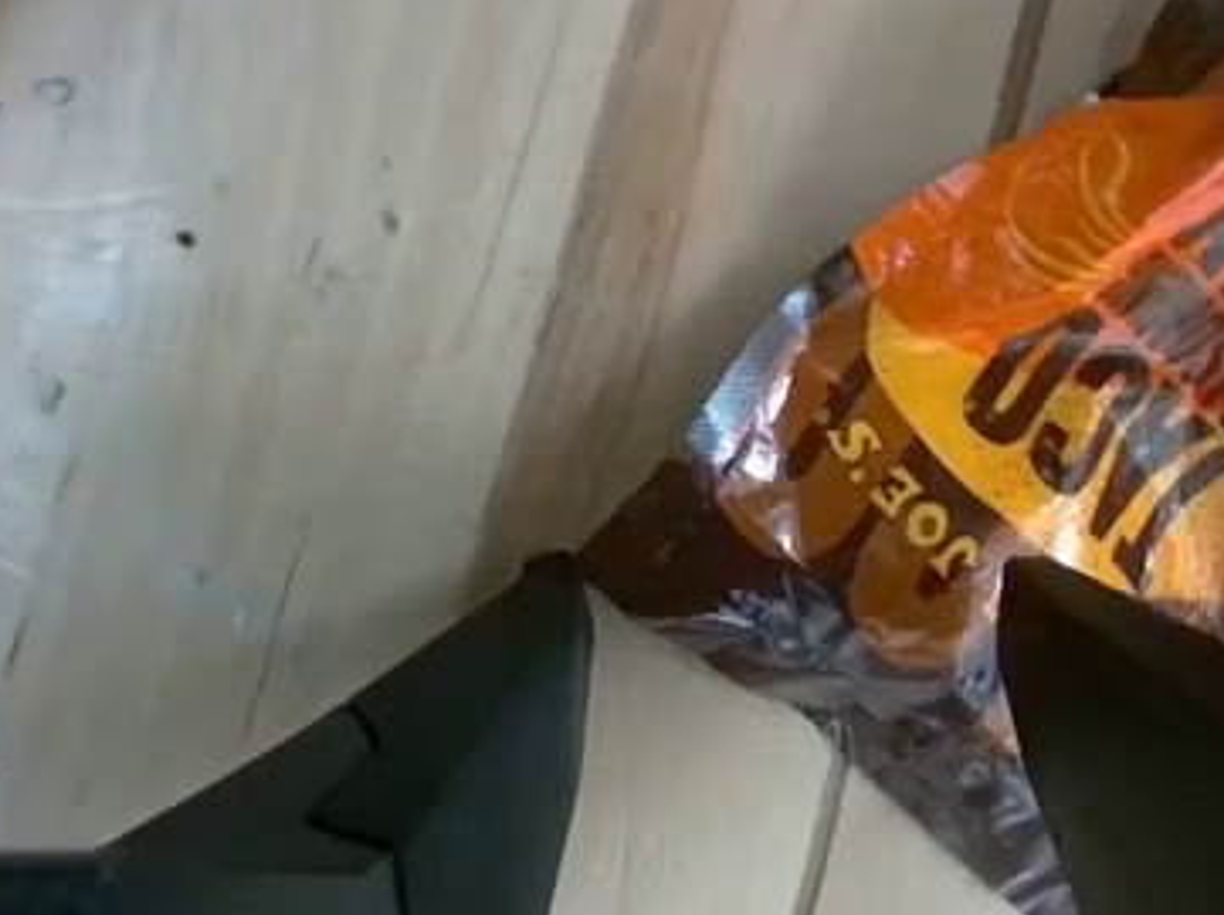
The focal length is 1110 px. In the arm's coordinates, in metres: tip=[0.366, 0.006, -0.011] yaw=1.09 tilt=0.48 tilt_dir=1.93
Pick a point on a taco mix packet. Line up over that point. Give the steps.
Taco mix packet: at (1100, 371)
Spot straight below the gripper: (818, 626)
Gap right in the picture ~ 0.017 m
Gap up in the picture ~ 0.024 m
Picture right, in the arm's axes = (cos(yaw), sin(yaw)) = (cos(1.09), sin(1.09)) = (0.462, 0.887)
Picture up, in the arm's axes = (-sin(yaw), cos(yaw)) = (-0.887, 0.462)
Move = gap right * picture right + gap up * picture up = 0.017 * (0.462, 0.887) + 0.024 * (-0.887, 0.462) = (-0.013, 0.026) m
New position = tip + move = (0.366, 0.006) + (-0.013, 0.026) = (0.353, 0.032) m
Distance to move = sqrt((-0.013)**2 + 0.026**2) = 0.029 m
Lined up before moving (within 0.02 m)? 0.029 >= 0.02, so no
